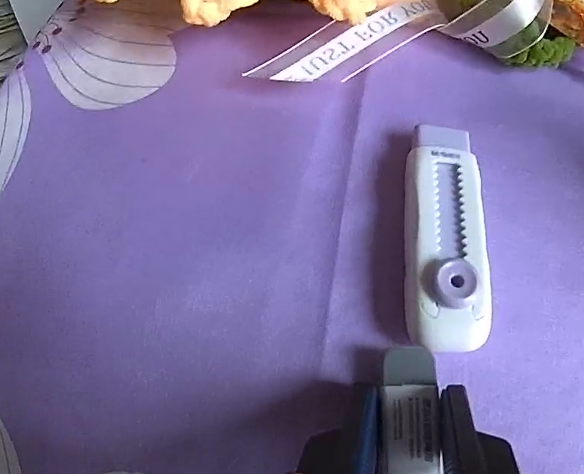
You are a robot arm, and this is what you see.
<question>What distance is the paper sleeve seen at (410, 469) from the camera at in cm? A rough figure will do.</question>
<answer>10 centimetres, roughly.</answer>
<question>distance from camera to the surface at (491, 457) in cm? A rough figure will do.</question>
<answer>About 8 centimetres from the camera.</answer>
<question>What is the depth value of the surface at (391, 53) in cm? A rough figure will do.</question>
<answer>The surface at (391, 53) sits about 19 centimetres away.</answer>
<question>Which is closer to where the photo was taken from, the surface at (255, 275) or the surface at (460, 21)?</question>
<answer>It looks like the surface at (255, 275) is nearer.</answer>
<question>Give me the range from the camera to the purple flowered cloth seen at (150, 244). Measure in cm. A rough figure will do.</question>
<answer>I'd say 15 centimetres.</answer>
